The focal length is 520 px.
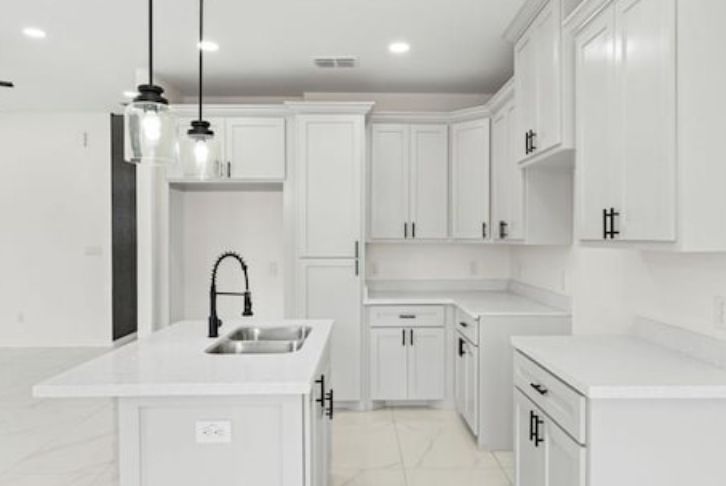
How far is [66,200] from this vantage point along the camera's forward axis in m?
6.19

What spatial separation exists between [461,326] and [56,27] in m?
3.50

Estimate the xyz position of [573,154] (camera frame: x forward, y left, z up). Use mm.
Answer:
(2702, -1100, 464)

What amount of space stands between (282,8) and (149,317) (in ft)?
8.84

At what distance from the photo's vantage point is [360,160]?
13.9 ft

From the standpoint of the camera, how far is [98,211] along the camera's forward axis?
20.3 feet

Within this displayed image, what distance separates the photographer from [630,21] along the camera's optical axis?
1973 mm

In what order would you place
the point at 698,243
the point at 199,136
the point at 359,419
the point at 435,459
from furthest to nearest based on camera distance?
the point at 359,419
the point at 435,459
the point at 199,136
the point at 698,243

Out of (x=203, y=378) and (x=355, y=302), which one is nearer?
(x=203, y=378)

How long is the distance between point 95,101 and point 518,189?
15.0ft

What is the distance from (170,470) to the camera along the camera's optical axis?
6.05 ft

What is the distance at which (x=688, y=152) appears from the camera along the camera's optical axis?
67.9 inches

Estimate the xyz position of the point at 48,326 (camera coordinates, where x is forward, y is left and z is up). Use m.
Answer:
(6.21, 3.68, -0.98)

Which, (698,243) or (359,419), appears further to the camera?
(359,419)

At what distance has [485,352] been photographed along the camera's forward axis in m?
3.43

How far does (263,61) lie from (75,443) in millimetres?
3048

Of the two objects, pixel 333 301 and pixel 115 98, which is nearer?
pixel 333 301

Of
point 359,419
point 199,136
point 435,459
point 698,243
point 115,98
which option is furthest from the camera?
point 115,98

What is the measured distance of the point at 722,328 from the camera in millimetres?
1961

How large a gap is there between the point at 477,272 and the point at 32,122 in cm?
536

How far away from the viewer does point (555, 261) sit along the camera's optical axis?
3.63 metres

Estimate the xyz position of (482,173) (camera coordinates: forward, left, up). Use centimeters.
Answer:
(430, -99, 58)

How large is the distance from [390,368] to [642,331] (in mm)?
2149
